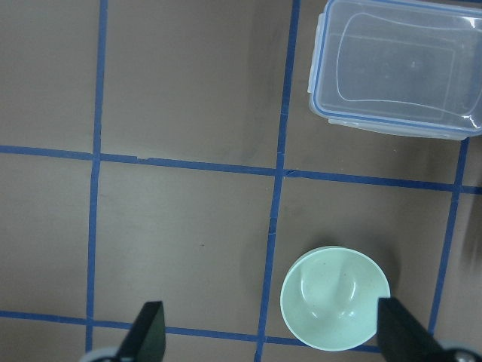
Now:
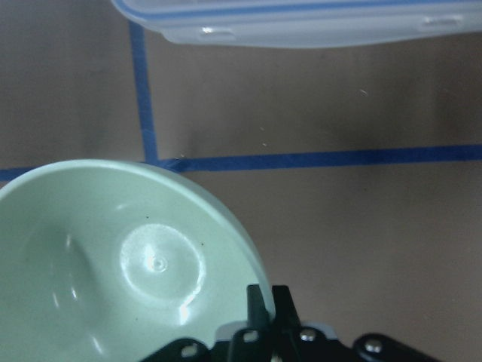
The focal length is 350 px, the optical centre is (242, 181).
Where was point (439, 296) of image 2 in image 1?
[415, 256]
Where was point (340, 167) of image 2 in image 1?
[378, 185]
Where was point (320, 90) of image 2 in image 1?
[374, 146]
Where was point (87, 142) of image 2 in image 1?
[245, 154]
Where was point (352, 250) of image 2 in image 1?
[377, 228]
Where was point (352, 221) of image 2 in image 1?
[379, 213]
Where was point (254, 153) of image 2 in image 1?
[335, 173]
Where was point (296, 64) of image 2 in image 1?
[364, 132]
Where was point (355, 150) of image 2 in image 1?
[386, 178]
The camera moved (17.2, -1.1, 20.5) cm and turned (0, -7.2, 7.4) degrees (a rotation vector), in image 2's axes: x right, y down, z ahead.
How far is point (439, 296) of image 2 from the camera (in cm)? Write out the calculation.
Same point in image 1: (415, 256)
Lens distortion: small
Corrected for the turn = (415, 256) rotated by (0, 7.2, -7.4) degrees = (483, 234)
Shift in y = 234 - 296 = -62 px
Pixels from centre = 234 - 181 = 53 px
Depth = (focal length * move down - pixels from centre * move ahead) / shift = (350 * (-1.1) - 53 * 20.5) / (-62) = (-385 - 1086.5) / (-62) = -1471.5 / (-62) = 23.7 cm
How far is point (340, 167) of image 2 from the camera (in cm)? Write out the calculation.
Same point in image 1: (378, 185)
Lens distortion: small
Corrected for the turn = (378, 185) rotated by (0, 7.2, -7.4) degrees = (431, 164)
Shift in x = 431 - 340 = 91 px
Pixels from centre = 431 - 242 = 189 px
Depth = (focal length * move right - pixels from centre * move ahead) / shift = (350 * 17.2 - 189 * 20.5) / 91 = (6020 - 3874.5) / 91 = 2145.5 / 91 = 23.6 cm
